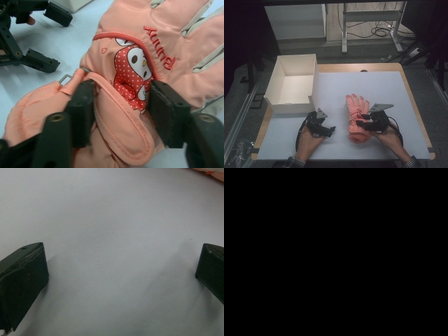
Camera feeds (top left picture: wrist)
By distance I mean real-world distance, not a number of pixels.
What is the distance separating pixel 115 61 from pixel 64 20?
192mm

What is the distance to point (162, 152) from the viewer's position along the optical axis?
5.53 inches

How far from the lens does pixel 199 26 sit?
0.103m

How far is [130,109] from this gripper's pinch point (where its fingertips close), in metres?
0.026

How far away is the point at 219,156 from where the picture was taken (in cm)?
4.7

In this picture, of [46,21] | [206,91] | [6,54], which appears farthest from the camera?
[46,21]

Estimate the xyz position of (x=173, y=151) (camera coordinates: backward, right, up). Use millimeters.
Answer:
(-140, 57, -62)

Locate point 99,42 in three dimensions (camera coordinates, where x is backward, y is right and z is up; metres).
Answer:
(-0.106, -0.009, 0.029)

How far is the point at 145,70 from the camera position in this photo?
0.102 metres

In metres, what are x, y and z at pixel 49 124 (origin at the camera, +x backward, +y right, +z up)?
(-0.062, -0.026, -0.017)

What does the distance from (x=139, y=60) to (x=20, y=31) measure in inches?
10.20

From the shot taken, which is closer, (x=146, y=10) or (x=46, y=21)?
(x=146, y=10)

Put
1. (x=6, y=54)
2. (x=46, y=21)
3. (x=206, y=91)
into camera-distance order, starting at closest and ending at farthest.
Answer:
(x=206, y=91), (x=6, y=54), (x=46, y=21)

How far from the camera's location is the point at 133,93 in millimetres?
99

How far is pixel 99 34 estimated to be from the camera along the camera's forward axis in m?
0.107

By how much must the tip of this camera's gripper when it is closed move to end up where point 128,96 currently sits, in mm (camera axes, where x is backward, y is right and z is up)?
(15, 4, -2)

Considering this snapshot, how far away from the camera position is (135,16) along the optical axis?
0.102 meters

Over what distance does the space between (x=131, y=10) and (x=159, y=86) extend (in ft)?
0.185

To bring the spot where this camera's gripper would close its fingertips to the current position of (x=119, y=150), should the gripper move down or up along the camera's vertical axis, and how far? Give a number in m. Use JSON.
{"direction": "down", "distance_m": 0.030}

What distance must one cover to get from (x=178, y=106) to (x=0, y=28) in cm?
19.5

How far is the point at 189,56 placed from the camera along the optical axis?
10.3 centimetres

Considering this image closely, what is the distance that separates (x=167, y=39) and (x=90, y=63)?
0.054 meters

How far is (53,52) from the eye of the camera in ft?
0.750

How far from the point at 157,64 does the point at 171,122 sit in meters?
0.044

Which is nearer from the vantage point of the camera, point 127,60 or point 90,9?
point 127,60

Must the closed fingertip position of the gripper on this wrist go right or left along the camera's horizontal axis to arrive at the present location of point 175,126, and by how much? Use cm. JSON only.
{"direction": "right", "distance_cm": 2.3}

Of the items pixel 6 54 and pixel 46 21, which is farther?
pixel 46 21
